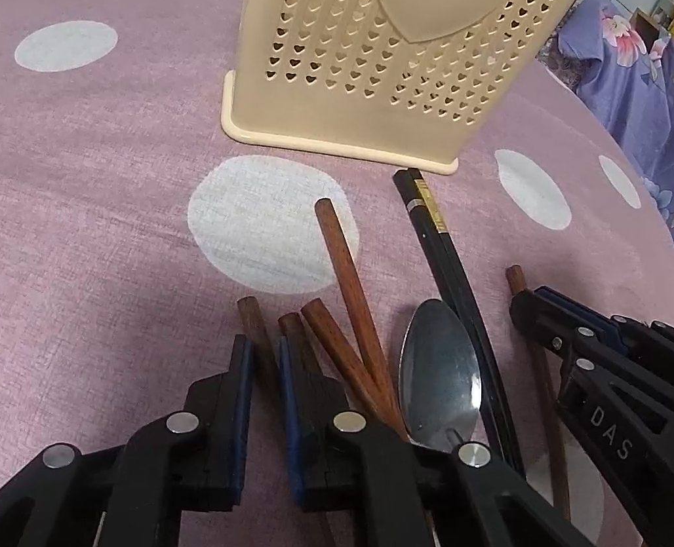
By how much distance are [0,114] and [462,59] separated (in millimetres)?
225

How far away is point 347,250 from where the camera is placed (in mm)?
159

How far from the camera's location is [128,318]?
0.120 meters

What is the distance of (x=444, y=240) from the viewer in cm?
18.0

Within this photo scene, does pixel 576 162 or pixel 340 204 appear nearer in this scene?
pixel 340 204

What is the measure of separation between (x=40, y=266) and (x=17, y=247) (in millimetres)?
14

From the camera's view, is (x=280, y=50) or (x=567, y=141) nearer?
(x=280, y=50)

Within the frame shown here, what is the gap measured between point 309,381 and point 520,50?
16.3cm

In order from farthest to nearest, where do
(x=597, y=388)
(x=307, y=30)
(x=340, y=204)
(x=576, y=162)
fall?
(x=576, y=162)
(x=340, y=204)
(x=307, y=30)
(x=597, y=388)

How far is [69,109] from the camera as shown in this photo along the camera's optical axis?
0.153 meters

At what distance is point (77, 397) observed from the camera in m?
0.101

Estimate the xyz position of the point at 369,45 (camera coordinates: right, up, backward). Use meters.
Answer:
(0.016, 0.090, -0.143)

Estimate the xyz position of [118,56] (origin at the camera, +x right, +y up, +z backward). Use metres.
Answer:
(-0.123, 0.126, -0.183)

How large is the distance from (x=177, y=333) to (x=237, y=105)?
0.345ft

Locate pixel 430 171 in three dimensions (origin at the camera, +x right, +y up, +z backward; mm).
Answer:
(52, 54, -211)

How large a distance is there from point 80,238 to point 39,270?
0.020 meters

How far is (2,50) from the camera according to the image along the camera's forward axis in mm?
157

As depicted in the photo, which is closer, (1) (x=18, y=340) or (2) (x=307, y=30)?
(1) (x=18, y=340)

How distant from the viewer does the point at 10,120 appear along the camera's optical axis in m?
0.137

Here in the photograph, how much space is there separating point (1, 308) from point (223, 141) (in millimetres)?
120

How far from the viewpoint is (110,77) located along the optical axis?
0.172m

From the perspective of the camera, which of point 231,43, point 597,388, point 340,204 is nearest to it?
point 597,388

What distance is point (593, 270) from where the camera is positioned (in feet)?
0.752
